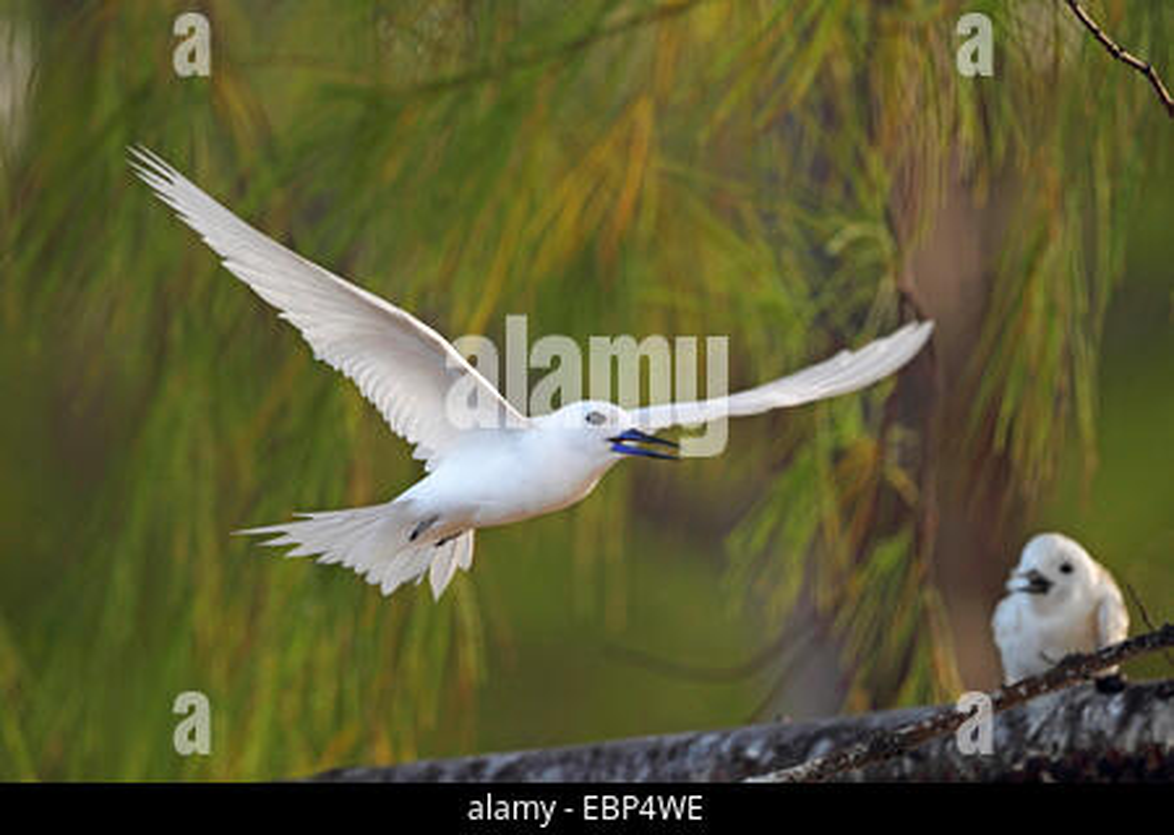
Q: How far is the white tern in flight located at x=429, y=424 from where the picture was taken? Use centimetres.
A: 142 cm
